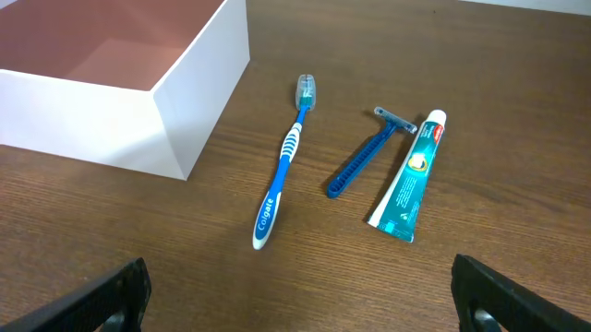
To move the toothpaste tube at pixel (413, 178) toward the middle of the image, do I slide it right or left? Left.
If a hook dragged the toothpaste tube at pixel (413, 178) horizontally until it reached the nearer side edge of the picture, would it move left or right? Right.
